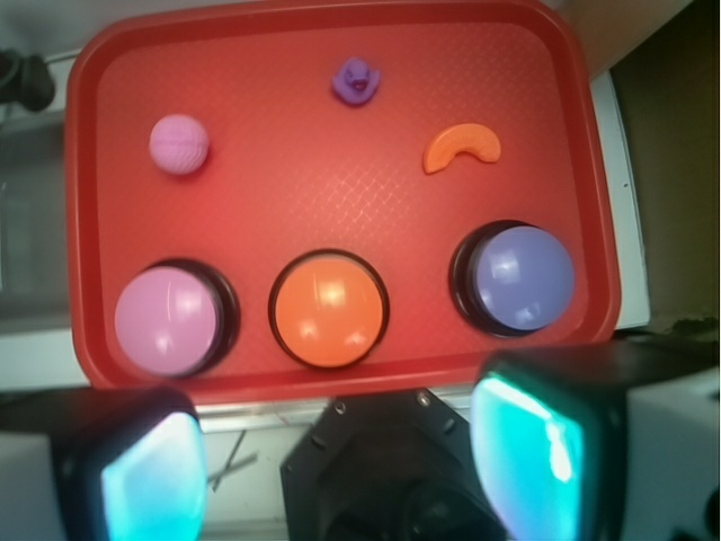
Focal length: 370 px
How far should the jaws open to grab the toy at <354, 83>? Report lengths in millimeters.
30 millimeters
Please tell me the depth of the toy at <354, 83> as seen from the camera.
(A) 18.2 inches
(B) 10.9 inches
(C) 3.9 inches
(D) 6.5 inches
B
